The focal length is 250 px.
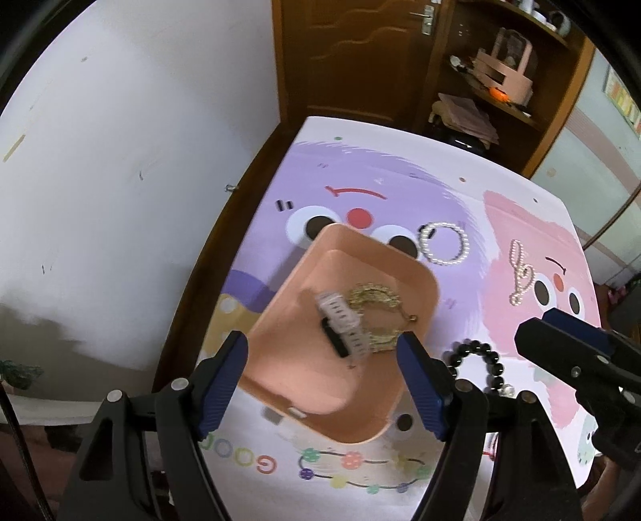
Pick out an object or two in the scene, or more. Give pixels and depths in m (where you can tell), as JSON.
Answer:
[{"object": "black bead bracelet", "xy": [479, 356]}, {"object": "shallow peach plastic tray", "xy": [281, 384], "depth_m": 0.209}, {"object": "gold chain", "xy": [375, 300]}]

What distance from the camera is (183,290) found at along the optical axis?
34.47 inches

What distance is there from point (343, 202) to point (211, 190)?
0.809m

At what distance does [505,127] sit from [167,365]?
5.872 ft

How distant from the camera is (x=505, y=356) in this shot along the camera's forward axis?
220mm

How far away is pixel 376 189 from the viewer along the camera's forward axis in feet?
1.076

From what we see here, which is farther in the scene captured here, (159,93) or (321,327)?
(159,93)

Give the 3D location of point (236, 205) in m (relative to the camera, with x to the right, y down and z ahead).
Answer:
(-0.402, -0.324, 1.133)

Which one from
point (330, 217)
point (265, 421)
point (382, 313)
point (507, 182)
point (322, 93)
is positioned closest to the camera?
point (265, 421)

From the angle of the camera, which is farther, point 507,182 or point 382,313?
point 507,182

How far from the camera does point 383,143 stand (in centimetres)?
38.7

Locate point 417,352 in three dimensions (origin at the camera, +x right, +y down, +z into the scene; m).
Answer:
(0.041, 0.033, 0.093)

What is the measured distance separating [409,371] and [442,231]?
0.260 m

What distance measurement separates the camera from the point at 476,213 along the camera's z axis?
320 mm

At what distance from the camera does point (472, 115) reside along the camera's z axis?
86.1 centimetres

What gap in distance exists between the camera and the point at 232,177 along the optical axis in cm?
106.5

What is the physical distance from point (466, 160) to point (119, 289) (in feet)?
2.979

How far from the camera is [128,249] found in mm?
544
